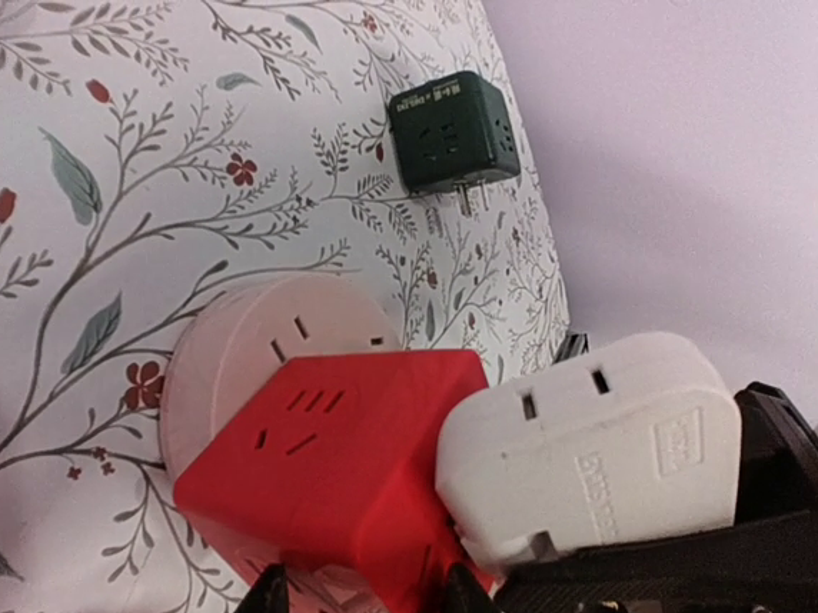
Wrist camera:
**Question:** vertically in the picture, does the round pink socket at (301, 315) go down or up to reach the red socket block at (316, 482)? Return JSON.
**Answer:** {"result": "down"}

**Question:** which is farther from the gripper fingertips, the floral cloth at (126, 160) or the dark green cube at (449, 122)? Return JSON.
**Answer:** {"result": "dark green cube"}

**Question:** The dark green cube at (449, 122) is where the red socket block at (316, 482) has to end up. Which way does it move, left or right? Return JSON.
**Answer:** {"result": "right"}

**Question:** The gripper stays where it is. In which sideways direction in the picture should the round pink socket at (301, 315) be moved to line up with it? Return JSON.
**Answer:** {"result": "right"}

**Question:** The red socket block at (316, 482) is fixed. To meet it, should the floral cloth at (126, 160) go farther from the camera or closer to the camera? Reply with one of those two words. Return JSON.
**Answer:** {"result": "closer"}

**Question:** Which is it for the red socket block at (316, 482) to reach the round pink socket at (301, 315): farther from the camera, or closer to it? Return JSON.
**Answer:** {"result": "farther"}

